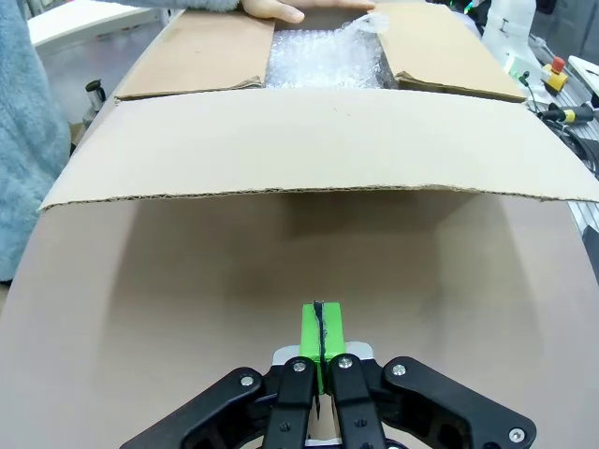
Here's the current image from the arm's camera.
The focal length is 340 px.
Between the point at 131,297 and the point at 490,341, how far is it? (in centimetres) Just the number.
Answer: 29.2
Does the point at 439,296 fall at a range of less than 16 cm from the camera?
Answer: no
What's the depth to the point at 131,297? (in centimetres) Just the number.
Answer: 25.4
